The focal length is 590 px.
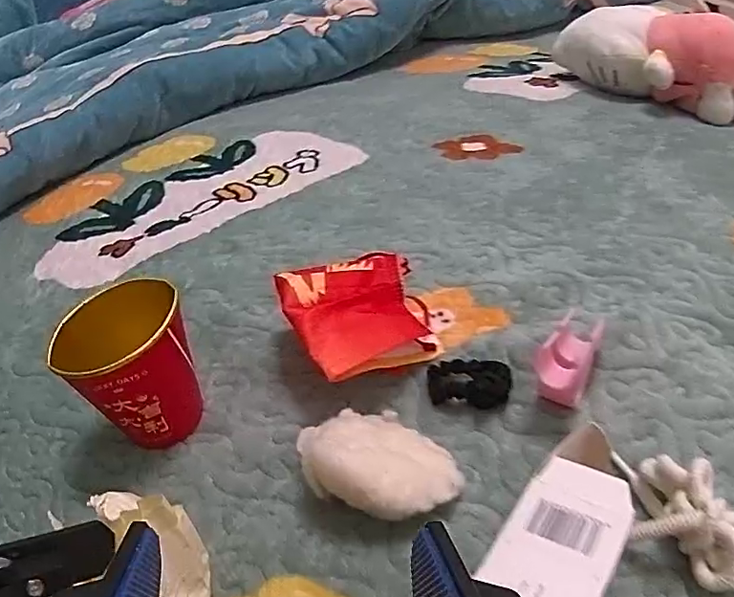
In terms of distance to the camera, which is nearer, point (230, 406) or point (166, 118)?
point (230, 406)

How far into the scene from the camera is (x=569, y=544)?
18.1cm

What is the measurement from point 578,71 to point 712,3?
164.9 centimetres

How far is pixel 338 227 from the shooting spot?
0.490 metres

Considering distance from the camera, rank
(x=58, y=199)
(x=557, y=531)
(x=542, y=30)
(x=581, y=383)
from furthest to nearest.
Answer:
(x=542, y=30) > (x=58, y=199) > (x=581, y=383) > (x=557, y=531)

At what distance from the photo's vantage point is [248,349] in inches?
14.83

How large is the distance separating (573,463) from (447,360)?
0.468ft

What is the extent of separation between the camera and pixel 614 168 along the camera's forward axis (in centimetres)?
52.4

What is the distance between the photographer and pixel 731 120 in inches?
23.21

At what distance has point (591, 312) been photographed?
14.41 inches

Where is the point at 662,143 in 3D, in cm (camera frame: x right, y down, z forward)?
(31.6, -17.3, 55.9)

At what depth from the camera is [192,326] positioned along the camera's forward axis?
15.76 inches

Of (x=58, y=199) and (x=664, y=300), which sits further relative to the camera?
(x=58, y=199)

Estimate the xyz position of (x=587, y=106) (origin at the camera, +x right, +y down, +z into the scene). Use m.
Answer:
(0.272, -0.238, 0.662)

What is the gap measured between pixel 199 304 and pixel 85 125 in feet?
1.364

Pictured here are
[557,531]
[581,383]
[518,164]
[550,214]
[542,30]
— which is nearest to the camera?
[557,531]

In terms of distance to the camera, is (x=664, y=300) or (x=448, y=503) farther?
(x=664, y=300)

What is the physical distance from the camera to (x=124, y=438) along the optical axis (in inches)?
12.93

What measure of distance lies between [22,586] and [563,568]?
0.542 ft

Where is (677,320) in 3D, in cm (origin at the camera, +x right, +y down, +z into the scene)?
(20.3, 0.7, 34.8)

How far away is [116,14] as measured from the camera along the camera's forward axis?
99.1 centimetres

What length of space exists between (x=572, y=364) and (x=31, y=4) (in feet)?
4.584

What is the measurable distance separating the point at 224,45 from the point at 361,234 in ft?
1.559
